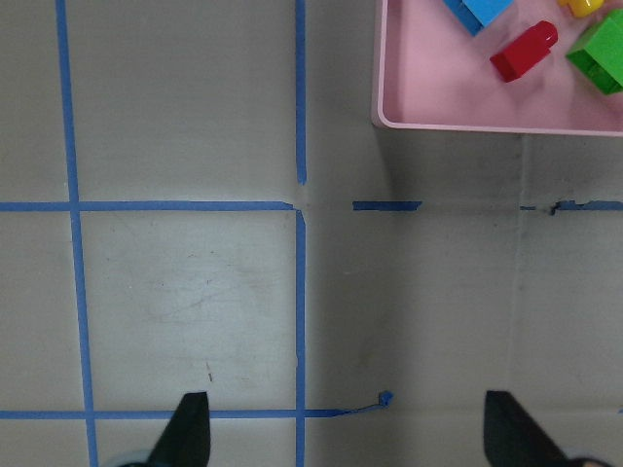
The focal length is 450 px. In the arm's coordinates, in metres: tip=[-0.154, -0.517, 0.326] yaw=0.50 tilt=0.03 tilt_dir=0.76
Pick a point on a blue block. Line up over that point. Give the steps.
Blue block: at (474, 19)
Spot straight below the gripper: (318, 255)
Offset right in the image: about 0.157 m
Offset up in the image: about 0.235 m
Image right, in the arm's axes = (cos(yaw), sin(yaw)) = (cos(0.50), sin(0.50)) = (0.878, 0.479)
Image up, in the arm's axes = (-sin(yaw), cos(yaw)) = (-0.479, 0.878)
Move = offset right * image right + offset up * image up = 0.157 * (0.878, 0.479) + 0.235 * (-0.479, 0.878) = (0.025, 0.282) m
Target = tip + move = (-0.154, -0.517) + (0.025, 0.282) = (-0.129, -0.235) m
Distance to move = sqrt(0.025^2 + 0.282^2) = 0.283 m
Already lined up (within 0.02 m)? 0.283 >= 0.02, so no
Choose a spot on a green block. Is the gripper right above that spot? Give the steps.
Green block: at (596, 53)
Spot straight below the gripper: (318, 255)
Offset right in the image: about 0.269 m
Offset up in the image: about 0.196 m
Image right, in the arm's axes = (cos(yaw), sin(yaw)) = (cos(0.50), sin(0.50)) = (0.878, 0.479)
Image up, in the arm's axes = (-sin(yaw), cos(yaw)) = (-0.479, 0.878)
Move = offset right * image right + offset up * image up = 0.269 * (0.878, 0.479) + 0.196 * (-0.479, 0.878) = (0.142, 0.301) m
Target = tip + move = (-0.154, -0.517) + (0.142, 0.301) = (-0.012, -0.216) m
Distance to move = sqrt(0.142^2 + 0.301^2) = 0.333 m
Lined up (within 0.02 m)? 0.333 >= 0.02, so no
